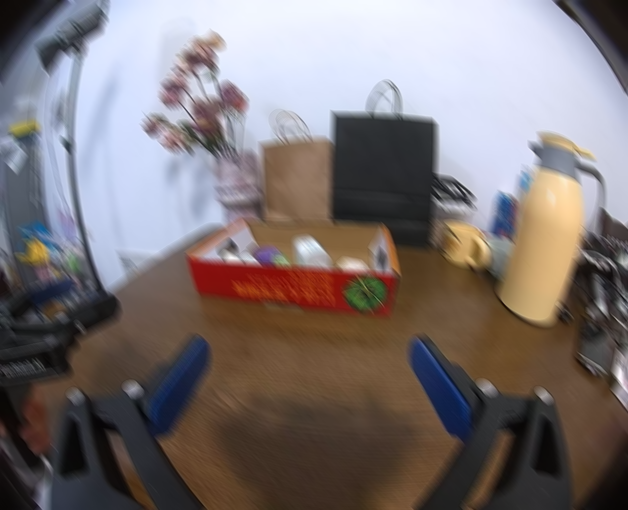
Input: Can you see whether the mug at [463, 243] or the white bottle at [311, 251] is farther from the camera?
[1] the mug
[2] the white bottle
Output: 1
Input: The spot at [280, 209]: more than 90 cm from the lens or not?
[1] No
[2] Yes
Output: 1
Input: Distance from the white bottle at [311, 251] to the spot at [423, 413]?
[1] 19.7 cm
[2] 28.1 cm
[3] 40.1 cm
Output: 2
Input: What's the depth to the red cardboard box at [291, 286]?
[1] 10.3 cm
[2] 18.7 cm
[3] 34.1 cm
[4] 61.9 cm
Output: 3
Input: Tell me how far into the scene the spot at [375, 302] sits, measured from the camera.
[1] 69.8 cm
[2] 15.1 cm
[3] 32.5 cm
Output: 3
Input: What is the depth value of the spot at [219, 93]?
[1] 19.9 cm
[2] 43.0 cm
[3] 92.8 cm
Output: 2
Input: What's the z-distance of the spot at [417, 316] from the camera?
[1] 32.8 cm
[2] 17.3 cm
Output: 1
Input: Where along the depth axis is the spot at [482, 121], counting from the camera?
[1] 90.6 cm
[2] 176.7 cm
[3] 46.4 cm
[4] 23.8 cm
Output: 3
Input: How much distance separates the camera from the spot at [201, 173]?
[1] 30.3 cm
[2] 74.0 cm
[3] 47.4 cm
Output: 2
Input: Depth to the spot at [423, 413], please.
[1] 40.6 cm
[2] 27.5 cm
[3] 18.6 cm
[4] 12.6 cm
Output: 3
